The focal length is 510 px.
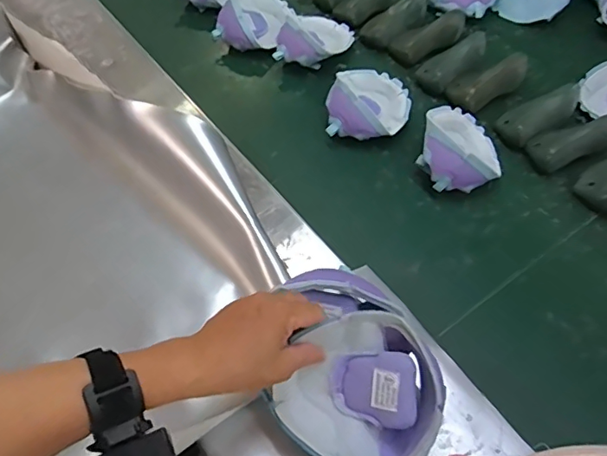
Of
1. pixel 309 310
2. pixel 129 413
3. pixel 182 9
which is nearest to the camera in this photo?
pixel 129 413

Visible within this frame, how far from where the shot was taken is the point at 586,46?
879 millimetres

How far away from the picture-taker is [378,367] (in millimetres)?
459

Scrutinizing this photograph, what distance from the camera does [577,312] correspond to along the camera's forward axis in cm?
59.4

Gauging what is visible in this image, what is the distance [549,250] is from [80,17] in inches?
35.82

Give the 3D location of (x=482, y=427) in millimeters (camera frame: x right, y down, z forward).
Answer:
(177, 197, 493)

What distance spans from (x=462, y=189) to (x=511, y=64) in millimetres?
248

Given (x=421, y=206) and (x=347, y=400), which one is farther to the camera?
(x=421, y=206)

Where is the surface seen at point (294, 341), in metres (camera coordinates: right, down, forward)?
(-0.008, 0.105, 0.470)

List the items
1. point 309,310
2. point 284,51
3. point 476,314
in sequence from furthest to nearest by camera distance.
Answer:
1. point 284,51
2. point 476,314
3. point 309,310

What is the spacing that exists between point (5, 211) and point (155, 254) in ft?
0.77

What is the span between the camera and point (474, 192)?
27.62 inches

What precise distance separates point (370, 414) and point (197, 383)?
0.543ft

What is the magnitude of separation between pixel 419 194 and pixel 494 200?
10.4 cm

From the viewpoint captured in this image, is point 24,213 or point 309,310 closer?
point 309,310

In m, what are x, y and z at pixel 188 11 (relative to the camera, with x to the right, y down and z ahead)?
(-0.229, -0.430, 1.020)

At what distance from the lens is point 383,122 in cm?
76.5

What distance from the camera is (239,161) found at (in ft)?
2.35

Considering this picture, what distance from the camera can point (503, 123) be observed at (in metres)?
0.75

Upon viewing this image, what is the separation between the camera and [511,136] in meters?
0.74

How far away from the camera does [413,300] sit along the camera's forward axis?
0.61 meters

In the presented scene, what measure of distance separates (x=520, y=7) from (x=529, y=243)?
517mm

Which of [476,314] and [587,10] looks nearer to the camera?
[476,314]
